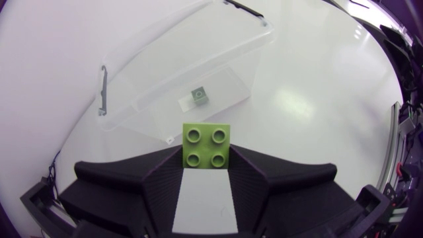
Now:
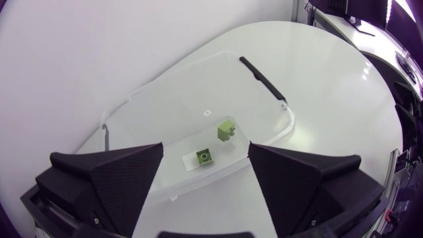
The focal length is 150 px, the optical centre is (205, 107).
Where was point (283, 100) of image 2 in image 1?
[261, 16]
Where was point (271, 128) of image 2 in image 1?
[262, 68]
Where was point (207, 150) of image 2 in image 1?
[201, 88]
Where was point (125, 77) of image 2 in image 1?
[123, 41]
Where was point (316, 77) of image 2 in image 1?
[305, 30]
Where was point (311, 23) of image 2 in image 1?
out of view
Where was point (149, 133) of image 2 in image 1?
[146, 75]
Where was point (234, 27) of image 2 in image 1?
out of view
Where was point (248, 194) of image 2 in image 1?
[246, 129]
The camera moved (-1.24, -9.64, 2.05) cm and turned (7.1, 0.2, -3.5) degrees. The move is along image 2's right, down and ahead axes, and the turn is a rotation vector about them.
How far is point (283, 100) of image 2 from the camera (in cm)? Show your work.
In image 1: (261, 16)
Lens distortion: too large to triangulate
Estimated depth ≈ 17.6 cm
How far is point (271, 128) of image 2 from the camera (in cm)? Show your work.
In image 1: (262, 68)
Lens distortion: too large to triangulate
Estimated depth ≈ 34.1 cm
